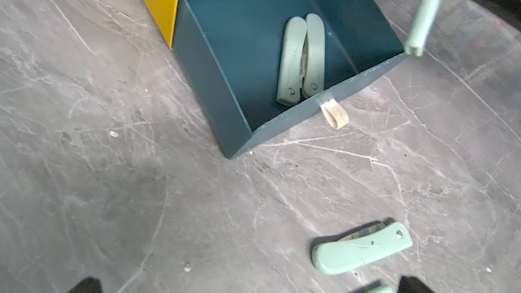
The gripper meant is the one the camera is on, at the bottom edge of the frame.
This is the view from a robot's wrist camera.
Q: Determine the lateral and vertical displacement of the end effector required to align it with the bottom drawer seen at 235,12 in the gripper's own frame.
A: left: 20 mm, up: 41 mm
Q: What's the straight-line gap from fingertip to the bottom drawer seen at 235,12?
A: 260 mm
